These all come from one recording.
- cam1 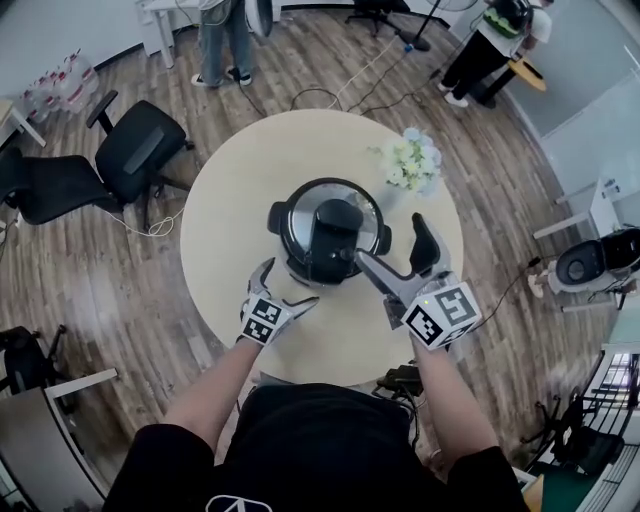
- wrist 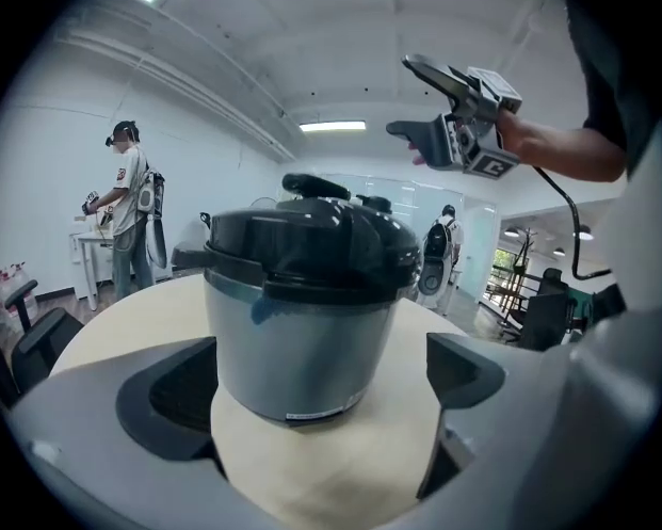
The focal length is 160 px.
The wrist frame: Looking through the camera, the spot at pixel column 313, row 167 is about 3.77 m away.
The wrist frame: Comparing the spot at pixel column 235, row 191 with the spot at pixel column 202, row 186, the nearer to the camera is the spot at pixel column 202, row 186.
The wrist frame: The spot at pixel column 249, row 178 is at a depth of 3.17 m.
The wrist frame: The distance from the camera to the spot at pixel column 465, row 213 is 2.94 m.
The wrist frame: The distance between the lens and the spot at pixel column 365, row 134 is 3.22 m.
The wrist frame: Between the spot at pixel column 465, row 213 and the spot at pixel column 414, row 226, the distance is 1.29 m.
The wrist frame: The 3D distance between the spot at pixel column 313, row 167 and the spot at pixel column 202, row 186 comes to 2.66 m.
